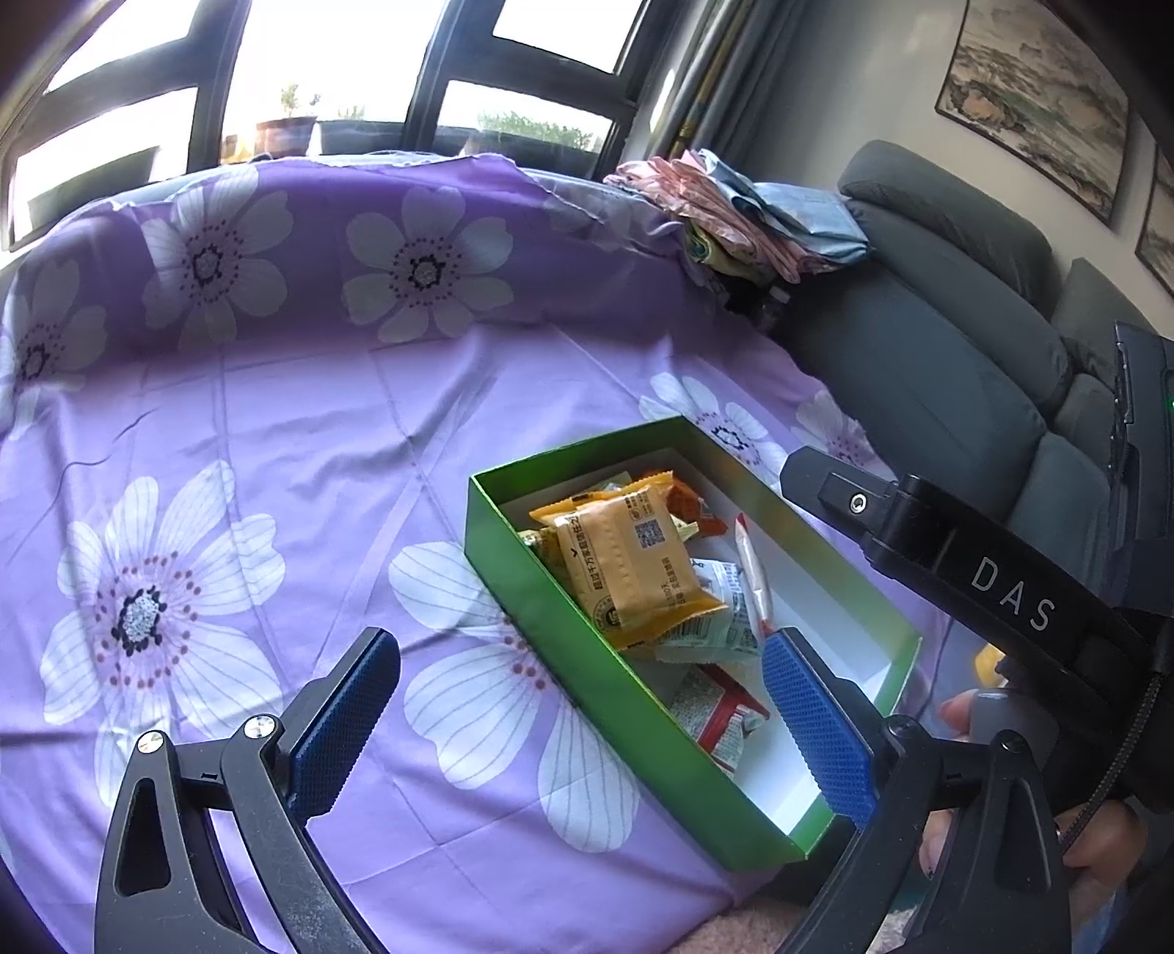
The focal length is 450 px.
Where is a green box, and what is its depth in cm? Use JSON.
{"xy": [825, 597], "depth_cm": 30.9}
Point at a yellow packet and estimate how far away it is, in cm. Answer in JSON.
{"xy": [633, 577], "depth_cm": 22.8}
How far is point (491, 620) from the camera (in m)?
0.27
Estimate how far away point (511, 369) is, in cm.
47.3
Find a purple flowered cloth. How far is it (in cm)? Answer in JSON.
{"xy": [258, 382], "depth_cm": 35.2}
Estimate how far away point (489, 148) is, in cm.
102.7
